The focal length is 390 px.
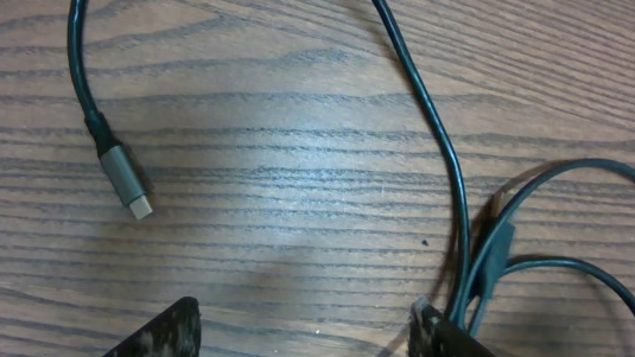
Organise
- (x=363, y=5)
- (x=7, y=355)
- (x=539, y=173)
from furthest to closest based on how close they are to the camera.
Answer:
(x=539, y=173)
(x=363, y=5)
(x=7, y=355)

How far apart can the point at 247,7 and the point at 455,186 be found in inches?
4.82

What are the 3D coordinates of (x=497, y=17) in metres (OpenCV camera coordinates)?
(0.089, -0.080, 0.192)

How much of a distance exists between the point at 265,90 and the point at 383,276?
9.7cm

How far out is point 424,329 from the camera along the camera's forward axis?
8.6cm

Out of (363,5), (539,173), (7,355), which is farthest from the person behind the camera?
(539,173)

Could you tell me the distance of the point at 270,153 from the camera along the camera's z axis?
0.163 m

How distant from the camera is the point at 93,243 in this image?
14.6cm

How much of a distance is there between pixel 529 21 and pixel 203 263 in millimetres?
195

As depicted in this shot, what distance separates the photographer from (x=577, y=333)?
0.199 meters

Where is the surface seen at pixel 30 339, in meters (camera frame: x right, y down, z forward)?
(-0.108, 0.060, 0.140)

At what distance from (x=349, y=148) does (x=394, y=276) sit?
2.43 inches

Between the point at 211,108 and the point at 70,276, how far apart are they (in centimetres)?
8.5

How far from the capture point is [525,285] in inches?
7.57

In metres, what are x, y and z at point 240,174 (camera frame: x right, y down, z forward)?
(-0.032, -0.001, 0.160)

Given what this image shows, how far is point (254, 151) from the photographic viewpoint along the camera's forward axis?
162 millimetres

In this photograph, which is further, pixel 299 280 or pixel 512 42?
pixel 512 42

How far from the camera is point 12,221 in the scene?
14.0 centimetres

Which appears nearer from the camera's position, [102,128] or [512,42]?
[102,128]

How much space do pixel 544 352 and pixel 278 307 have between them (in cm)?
13.9

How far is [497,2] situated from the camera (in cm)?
19.2

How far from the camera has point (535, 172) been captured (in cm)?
19.5

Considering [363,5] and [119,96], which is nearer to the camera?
[119,96]
